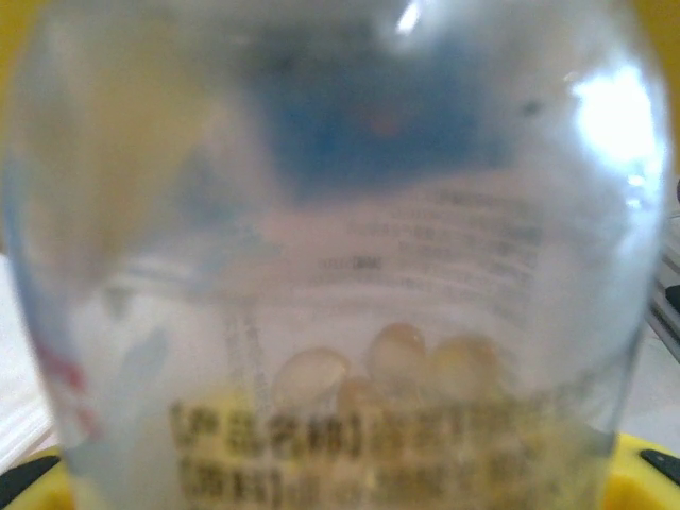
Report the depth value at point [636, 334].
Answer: I'd say 40.2 cm.
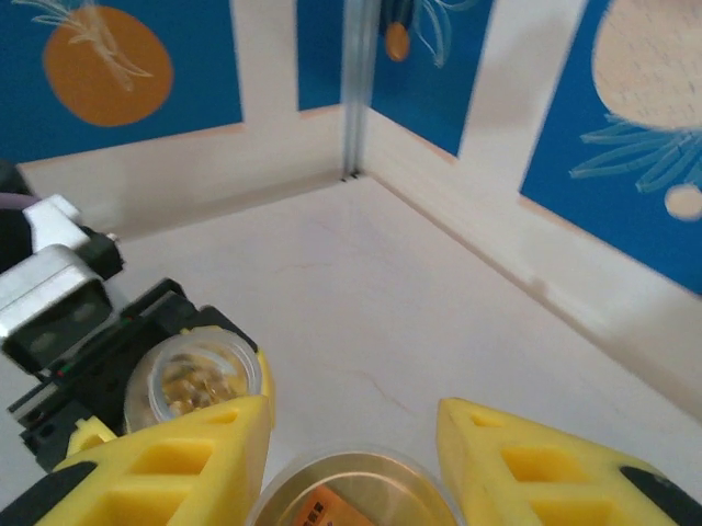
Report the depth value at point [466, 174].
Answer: I'd say 70.0 cm.
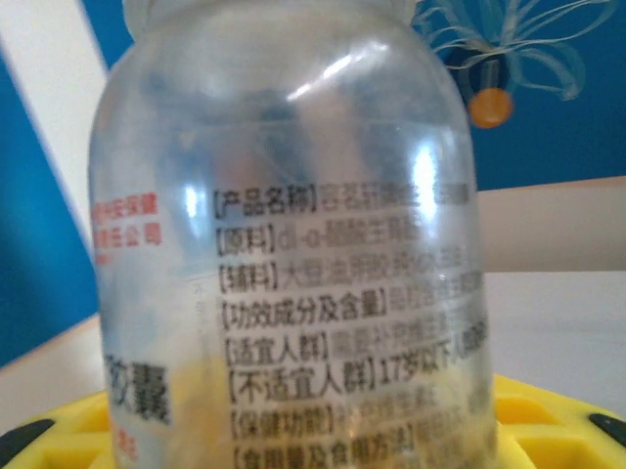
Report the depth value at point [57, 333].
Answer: I'd say 48.9 cm.
